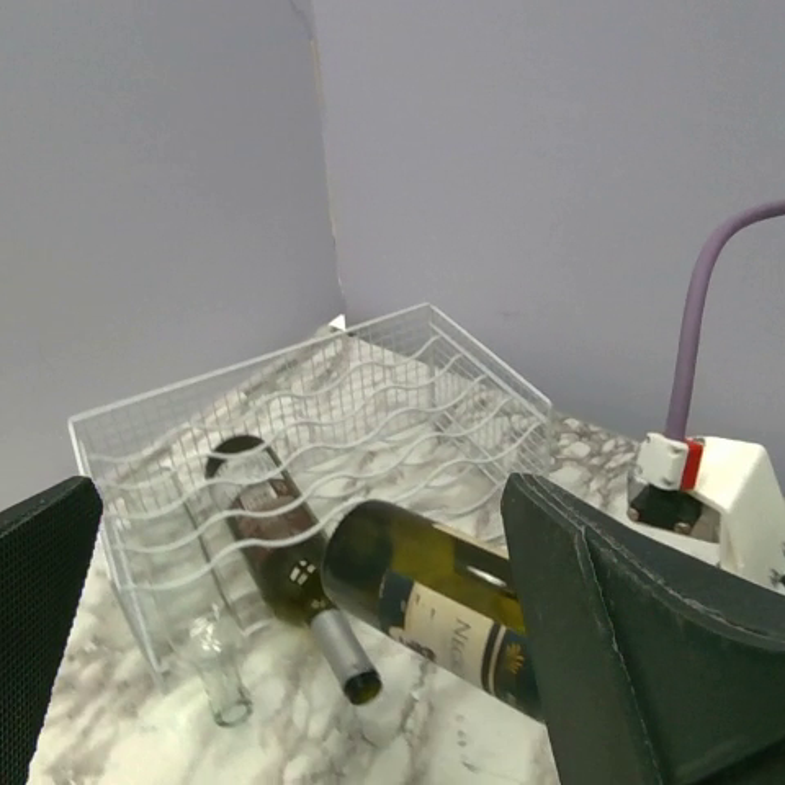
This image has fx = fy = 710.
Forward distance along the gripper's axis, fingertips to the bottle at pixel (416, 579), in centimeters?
Roughly 9.8 centimeters ahead of the tips.
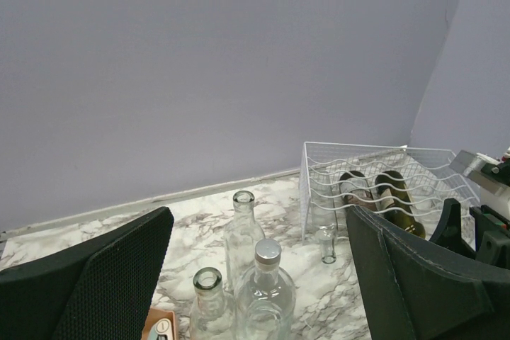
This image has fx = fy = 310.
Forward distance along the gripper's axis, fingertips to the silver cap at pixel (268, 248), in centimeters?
Roughly 9.5 centimeters ahead of the tips.
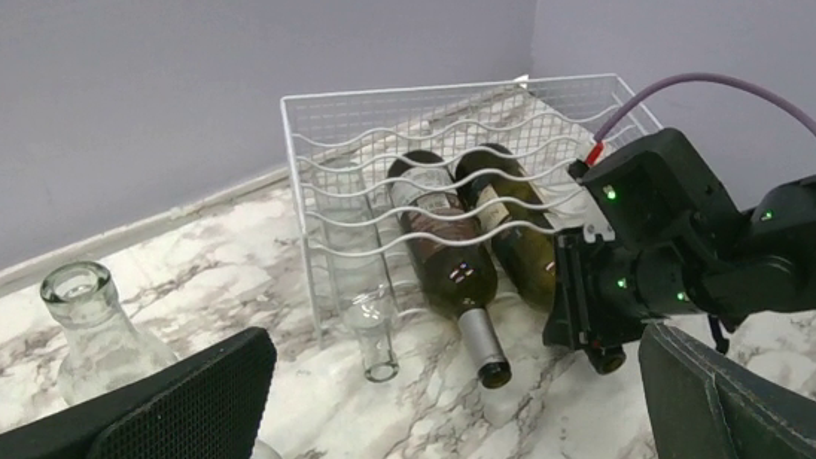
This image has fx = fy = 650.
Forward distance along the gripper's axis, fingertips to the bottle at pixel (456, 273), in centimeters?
Roughly 29.2 centimeters ahead of the tips.
